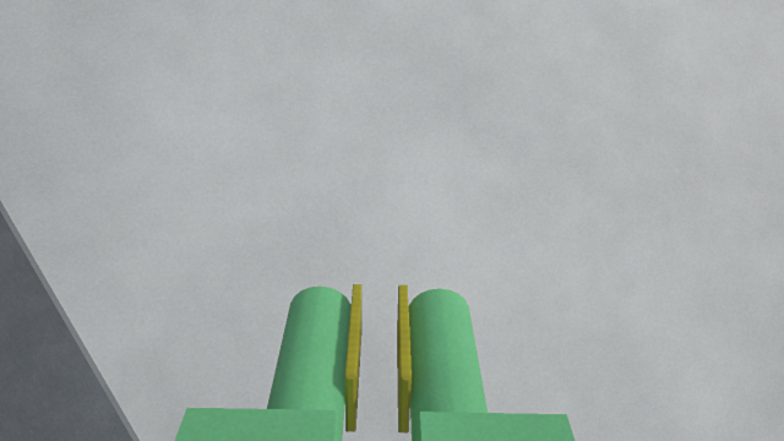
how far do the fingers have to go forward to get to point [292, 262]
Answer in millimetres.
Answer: 78 mm
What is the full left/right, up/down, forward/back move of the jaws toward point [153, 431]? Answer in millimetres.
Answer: 72 mm to the left, 73 mm down and 38 mm forward
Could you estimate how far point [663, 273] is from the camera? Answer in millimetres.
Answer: 259 mm
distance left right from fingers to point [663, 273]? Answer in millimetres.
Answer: 106 mm to the right
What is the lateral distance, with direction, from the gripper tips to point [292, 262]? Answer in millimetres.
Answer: 31 mm to the left
